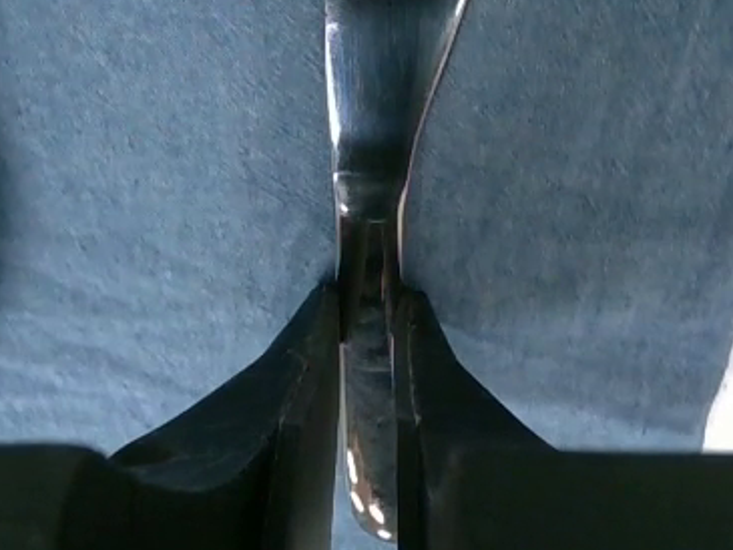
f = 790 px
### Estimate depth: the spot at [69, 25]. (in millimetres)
110 millimeters

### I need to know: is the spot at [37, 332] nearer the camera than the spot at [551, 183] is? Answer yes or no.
no

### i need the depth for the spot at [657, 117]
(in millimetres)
112 millimeters

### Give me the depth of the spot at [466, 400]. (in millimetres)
91 millimeters

